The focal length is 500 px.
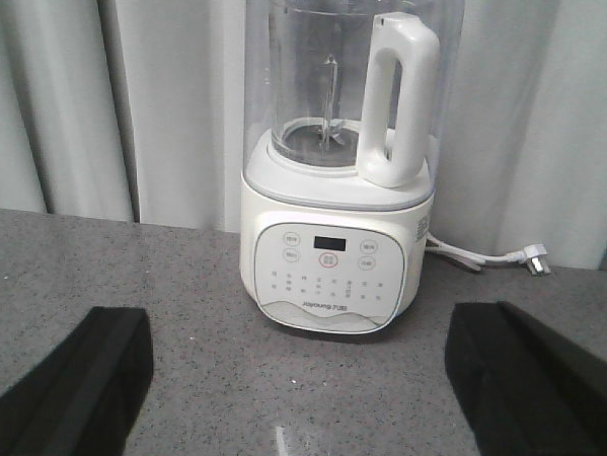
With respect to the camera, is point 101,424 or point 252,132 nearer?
point 101,424

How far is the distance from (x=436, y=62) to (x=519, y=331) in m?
0.356

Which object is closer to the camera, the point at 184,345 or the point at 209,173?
the point at 184,345

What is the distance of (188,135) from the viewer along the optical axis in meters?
0.642

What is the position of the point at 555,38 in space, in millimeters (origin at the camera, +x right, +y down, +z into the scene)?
(279, -211, 549)

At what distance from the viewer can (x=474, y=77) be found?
561mm

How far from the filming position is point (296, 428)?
0.455 meters

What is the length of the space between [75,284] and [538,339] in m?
0.602

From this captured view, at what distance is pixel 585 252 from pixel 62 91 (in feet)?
2.306

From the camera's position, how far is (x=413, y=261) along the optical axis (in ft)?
1.632

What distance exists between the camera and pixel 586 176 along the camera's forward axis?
60.8cm

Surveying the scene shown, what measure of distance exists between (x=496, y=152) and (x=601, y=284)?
21.8 centimetres

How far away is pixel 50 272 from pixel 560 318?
2.003 ft

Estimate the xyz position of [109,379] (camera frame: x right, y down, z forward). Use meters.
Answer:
(-0.032, 0.025, 0.085)

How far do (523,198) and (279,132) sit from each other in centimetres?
32.9

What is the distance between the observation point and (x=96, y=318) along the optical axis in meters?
0.101

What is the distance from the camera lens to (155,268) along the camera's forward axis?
2.078ft

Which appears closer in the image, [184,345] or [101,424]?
[101,424]

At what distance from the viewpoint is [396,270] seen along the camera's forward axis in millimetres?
478

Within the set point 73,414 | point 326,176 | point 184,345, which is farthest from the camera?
point 184,345

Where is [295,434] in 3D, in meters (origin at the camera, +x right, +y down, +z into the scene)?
(-0.007, 0.181, 0.450)

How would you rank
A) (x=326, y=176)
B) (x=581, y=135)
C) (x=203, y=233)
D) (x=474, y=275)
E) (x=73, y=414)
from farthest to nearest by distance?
(x=203, y=233)
(x=474, y=275)
(x=581, y=135)
(x=326, y=176)
(x=73, y=414)

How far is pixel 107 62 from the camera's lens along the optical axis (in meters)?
0.616
